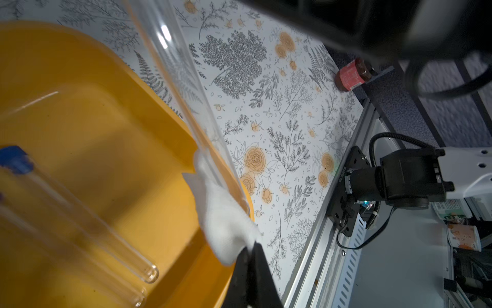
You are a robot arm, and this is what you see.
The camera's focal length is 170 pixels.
(1) To line the tool tip up with the yellow tray @ <82, 114>, do you move up or down in the image?
Solution: up
(2) fingertips to the yellow tray @ <82, 114>, forward component along the approach axis only? (in centimetres) Number only.
Solution: 11.0
(3) Is the target, the yellow tray @ <82, 114>, left or right of where the fingers are?
Solution: left
